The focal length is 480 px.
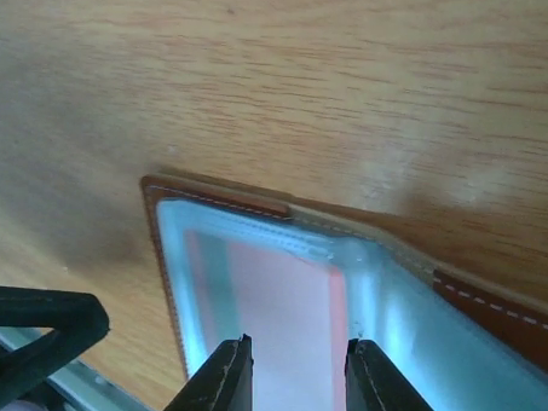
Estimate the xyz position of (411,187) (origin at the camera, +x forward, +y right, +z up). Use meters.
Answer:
(0.100, 0.029, 0.004)

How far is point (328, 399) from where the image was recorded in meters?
0.137

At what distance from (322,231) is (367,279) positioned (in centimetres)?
1.6

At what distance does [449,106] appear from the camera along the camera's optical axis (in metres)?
0.088

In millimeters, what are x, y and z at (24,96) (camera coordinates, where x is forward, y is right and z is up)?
(187, -97, 43)

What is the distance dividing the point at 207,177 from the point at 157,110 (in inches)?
0.98

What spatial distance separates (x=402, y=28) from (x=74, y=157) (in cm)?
13.8

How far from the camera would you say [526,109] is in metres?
0.080

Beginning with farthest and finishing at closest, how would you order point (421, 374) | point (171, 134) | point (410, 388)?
point (171, 134) > point (421, 374) > point (410, 388)

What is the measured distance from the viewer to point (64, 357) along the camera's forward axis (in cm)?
16.7

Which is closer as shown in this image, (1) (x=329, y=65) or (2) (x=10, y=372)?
(1) (x=329, y=65)

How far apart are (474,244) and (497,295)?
0.012 metres

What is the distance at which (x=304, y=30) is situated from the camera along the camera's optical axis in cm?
10.1

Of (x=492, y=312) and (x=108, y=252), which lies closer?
(x=492, y=312)

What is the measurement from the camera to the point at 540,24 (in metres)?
0.074

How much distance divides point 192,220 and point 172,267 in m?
0.026

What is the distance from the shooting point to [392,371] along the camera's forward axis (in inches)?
2.97

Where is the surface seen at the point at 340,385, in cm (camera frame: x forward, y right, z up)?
(13.1, 1.8, -5.0)

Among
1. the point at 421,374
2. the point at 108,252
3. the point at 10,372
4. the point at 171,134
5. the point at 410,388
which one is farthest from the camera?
the point at 108,252

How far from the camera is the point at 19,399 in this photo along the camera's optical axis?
0.314 m

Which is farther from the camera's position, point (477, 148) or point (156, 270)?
point (156, 270)

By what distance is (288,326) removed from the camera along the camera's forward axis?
135 millimetres

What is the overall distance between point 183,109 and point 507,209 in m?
0.088
